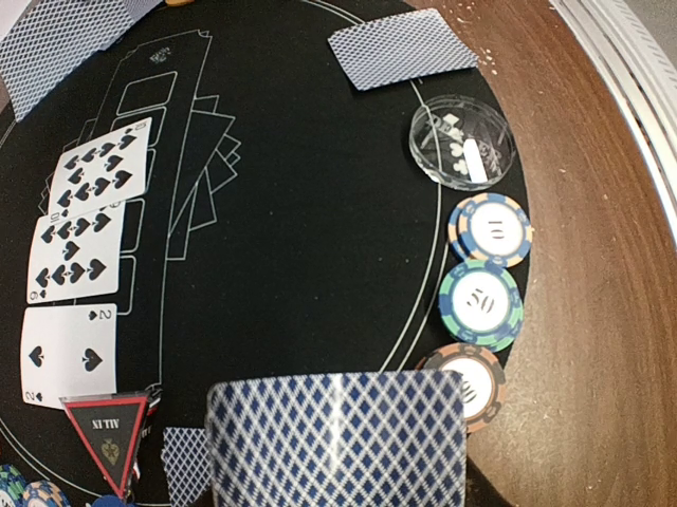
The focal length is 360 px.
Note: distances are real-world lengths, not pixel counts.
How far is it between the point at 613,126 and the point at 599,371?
0.174 metres

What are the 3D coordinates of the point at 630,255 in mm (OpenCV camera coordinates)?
(172, -6, 169)

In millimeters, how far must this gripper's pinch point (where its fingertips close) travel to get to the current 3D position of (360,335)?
70

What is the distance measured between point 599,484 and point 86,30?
1.701ft

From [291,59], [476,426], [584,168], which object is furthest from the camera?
[291,59]

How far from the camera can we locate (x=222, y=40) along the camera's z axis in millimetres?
221

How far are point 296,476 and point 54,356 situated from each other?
197mm

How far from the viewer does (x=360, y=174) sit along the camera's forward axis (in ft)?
0.599

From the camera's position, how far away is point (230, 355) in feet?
0.521

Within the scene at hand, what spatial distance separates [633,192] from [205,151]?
10.77 inches

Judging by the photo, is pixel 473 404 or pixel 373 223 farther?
pixel 373 223

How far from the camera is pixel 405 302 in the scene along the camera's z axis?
16.3 centimetres

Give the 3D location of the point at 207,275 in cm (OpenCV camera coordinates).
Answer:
(-7.0, 0.5, 17.0)

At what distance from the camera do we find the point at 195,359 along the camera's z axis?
15.8cm

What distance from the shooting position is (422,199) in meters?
0.178

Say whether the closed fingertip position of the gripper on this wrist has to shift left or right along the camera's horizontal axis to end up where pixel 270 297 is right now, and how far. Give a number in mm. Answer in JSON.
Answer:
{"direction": "left", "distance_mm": 38}

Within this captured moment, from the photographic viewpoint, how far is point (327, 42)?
214 millimetres

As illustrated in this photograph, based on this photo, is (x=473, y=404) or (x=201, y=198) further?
(x=201, y=198)

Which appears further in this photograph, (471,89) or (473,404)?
(471,89)

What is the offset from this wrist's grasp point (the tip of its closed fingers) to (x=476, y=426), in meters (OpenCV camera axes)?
(0.054, 0.016, 0.041)

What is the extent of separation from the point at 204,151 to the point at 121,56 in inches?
6.29

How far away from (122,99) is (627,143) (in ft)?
1.221

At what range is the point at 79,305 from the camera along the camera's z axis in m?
0.166

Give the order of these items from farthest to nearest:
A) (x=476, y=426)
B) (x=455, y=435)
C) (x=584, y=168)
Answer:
1. (x=584, y=168)
2. (x=476, y=426)
3. (x=455, y=435)

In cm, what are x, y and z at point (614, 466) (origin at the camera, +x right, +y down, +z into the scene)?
(14.7, 11.1, 13.6)

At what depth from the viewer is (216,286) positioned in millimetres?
168

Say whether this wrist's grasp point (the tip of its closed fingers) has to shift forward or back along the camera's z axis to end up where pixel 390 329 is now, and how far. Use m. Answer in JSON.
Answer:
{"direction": "forward", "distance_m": 0.067}
